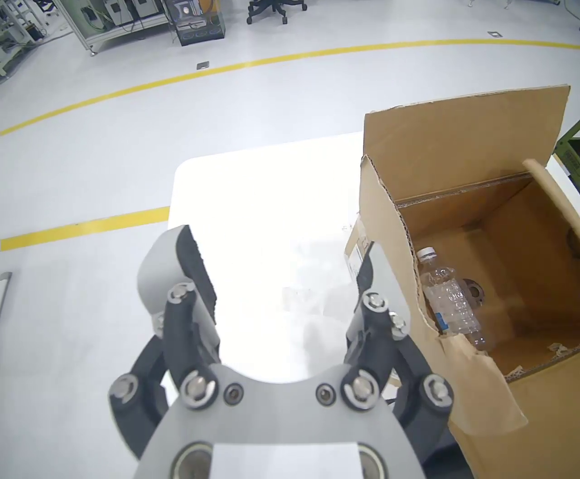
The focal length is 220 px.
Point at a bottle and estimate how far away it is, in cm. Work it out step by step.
Location: (444, 293)
Opposite edges: (432, 309), (464, 294)
Size in pixels = √((464 − 432)² + (309 − 294)²) = 35 px
Real size ≈ 5.8 cm
Distance from the camera = focal length × real size ÷ size in pixels = 220 × 5.8 ÷ 35 = 36.5 cm
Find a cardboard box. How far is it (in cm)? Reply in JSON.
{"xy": [454, 175], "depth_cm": 28.5}
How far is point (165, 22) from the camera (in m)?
2.234
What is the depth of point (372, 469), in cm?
4.8
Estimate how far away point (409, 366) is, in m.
0.076
